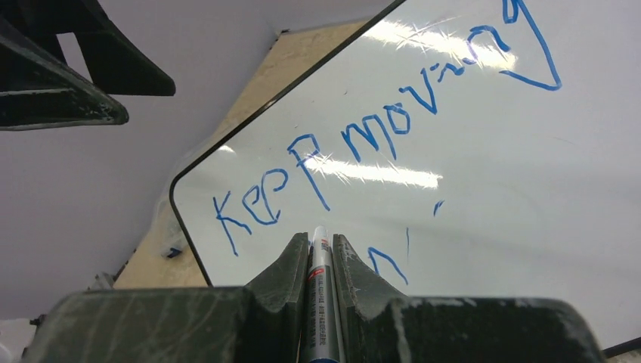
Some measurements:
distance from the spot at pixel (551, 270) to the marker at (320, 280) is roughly 20.5 centimetres
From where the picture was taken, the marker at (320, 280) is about 10.4 centimetres away.
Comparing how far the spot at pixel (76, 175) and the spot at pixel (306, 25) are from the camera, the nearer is the spot at pixel (76, 175).
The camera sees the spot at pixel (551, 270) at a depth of 22.8 centimetres.
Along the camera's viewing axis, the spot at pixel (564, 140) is 22.4 centimetres out.
